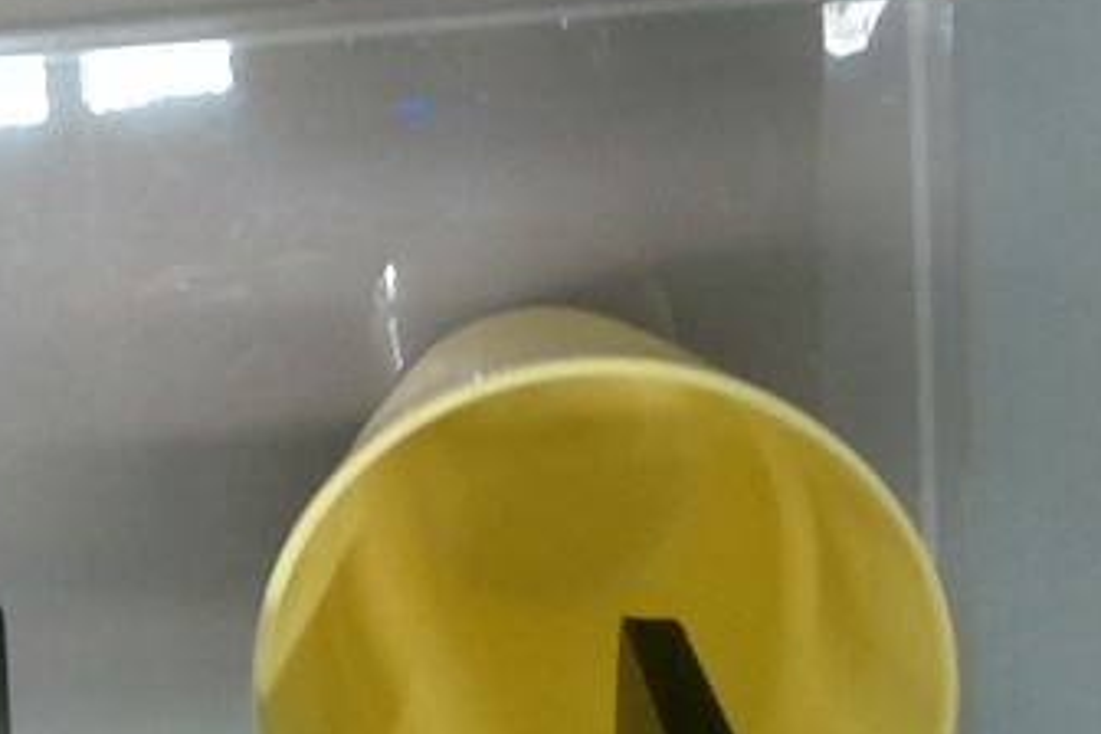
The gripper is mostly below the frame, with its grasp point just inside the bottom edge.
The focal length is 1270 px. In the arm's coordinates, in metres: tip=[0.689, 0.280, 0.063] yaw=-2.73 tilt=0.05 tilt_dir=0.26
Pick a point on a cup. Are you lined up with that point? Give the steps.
Cup: at (561, 476)
Going straight down, the gripper lands at: (314, 707)
Offset right in the picture ≈ 0.036 m
Offset up in the picture ≈ 0.013 m
Picture right, in the arm's axes = (cos(yaw), sin(yaw)) = (cos(-2.73), sin(-2.73)) = (-0.916, -0.400)
Picture up, in the arm's axes = (-sin(yaw), cos(yaw)) = (0.400, -0.916)
Move = offset right * picture right + offset up * picture up = 0.036 * (-0.916, -0.400) + 0.013 * (0.400, -0.916) = (-0.028, -0.026) m
New position = tip + move = (0.689, 0.280) + (-0.028, -0.026) = (0.661, 0.254) m
Distance to move = sqrt((-0.028)^2 + (-0.026)^2) = 0.038 m
Lined up (within 0.02 m)? 0.038 >= 0.02, so no
